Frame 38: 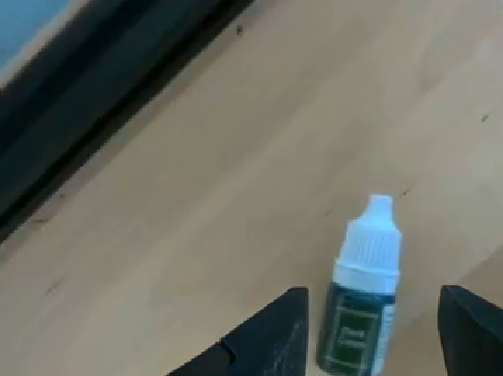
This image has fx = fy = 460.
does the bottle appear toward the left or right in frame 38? right
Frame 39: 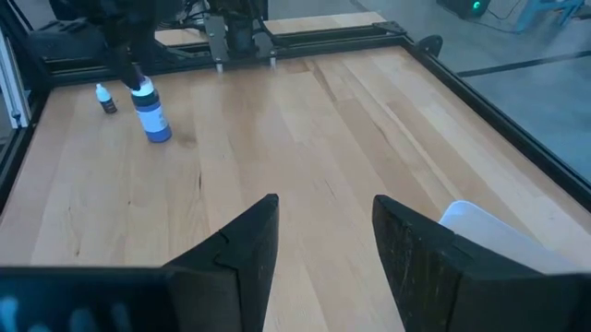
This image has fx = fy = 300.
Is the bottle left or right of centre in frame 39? left
